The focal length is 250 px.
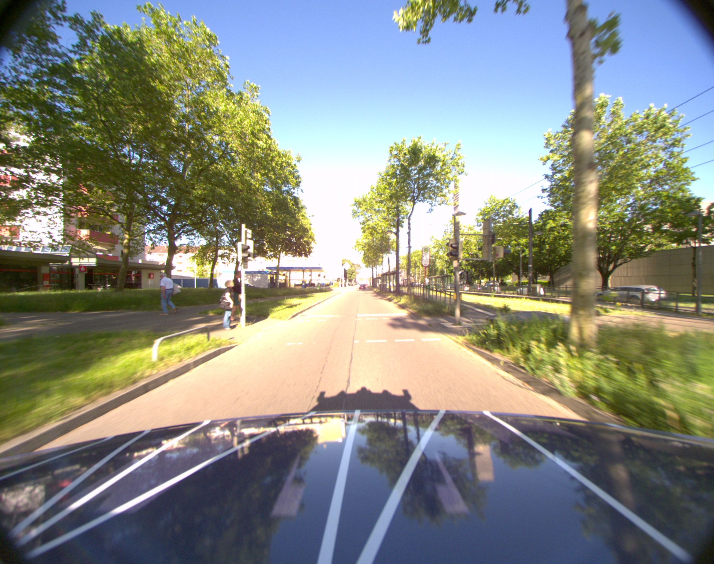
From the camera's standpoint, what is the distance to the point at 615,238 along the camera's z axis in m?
32.5

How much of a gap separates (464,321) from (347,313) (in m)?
6.05

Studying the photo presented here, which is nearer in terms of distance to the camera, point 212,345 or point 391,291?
point 212,345

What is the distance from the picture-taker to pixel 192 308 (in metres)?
13.9

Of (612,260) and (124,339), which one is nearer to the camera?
(124,339)

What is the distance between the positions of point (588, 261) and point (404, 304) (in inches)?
468

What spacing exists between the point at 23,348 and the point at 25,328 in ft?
13.7

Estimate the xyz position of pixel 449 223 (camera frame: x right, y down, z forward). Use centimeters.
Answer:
(1460, -979, 3994)

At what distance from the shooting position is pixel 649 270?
3383 cm

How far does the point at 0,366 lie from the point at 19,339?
2837 millimetres

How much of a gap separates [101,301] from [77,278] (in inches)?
937

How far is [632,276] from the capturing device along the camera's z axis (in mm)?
35860

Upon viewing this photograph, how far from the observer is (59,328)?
313 inches

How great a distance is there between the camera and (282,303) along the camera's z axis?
16618 mm

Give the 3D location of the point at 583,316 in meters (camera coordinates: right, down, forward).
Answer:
(3.34, 0.46, 3.72)

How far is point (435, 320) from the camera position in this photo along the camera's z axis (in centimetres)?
1040

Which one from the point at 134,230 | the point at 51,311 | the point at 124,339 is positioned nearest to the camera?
the point at 124,339

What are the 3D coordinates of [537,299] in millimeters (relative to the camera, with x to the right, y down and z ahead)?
(12858, 1047, 18022)

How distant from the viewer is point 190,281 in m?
55.9

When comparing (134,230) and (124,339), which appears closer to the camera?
(124,339)

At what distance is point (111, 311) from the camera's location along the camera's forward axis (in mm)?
11841

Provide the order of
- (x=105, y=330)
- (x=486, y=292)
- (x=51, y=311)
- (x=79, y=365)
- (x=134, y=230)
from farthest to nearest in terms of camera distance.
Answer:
1. (x=486, y=292)
2. (x=134, y=230)
3. (x=51, y=311)
4. (x=105, y=330)
5. (x=79, y=365)

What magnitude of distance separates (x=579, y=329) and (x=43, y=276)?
134ft
